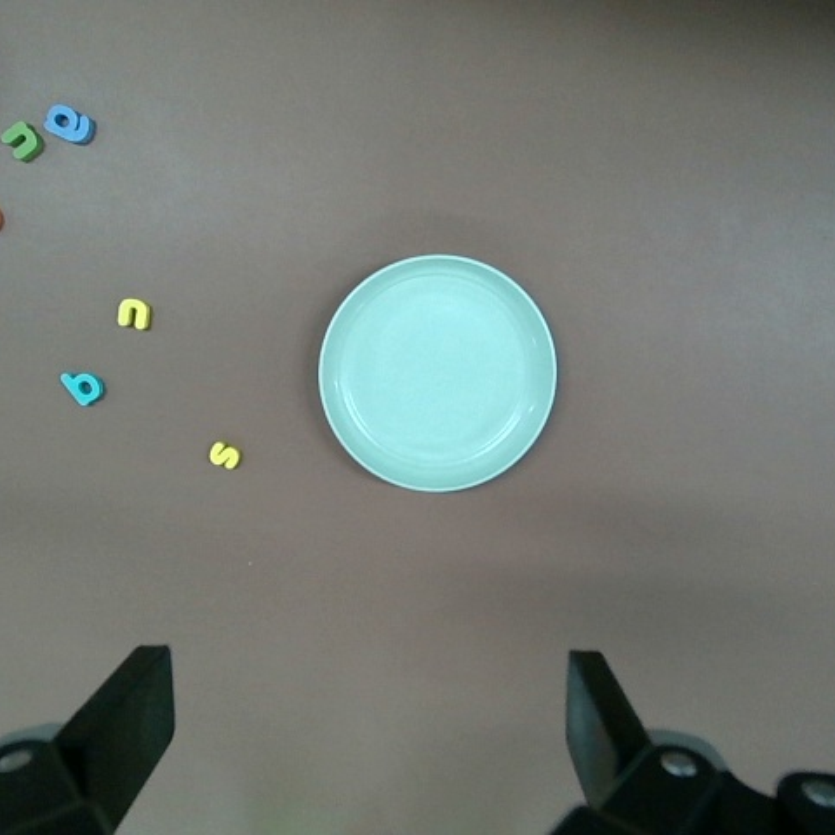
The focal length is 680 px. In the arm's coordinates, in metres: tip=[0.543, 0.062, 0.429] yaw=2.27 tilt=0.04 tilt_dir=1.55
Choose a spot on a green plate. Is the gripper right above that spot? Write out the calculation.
Green plate: at (437, 373)
Going straight down, the gripper lands at: (389, 421)
Error right in the image ≈ 0.043 m
Error up in the image ≈ 0.041 m
Image right, in the arm's axes = (cos(yaw), sin(yaw)) = (cos(2.27), sin(2.27)) = (-0.644, 0.765)
Image up, in the arm's axes = (-sin(yaw), cos(yaw)) = (-0.765, -0.644)
Move = error right × image right + error up × image up = 0.043 × (-0.644, 0.765) + 0.041 × (-0.765, -0.644) = (-0.059, 0.006) m
Goal = tip + move = (0.543, 0.062) + (-0.059, 0.006) = (0.484, 0.068) m
Length of the move = √((-0.059)² + 0.006²) = 0.059 m
Lined up (within 0.02 m)? 0.059 ≥ 0.02, so no
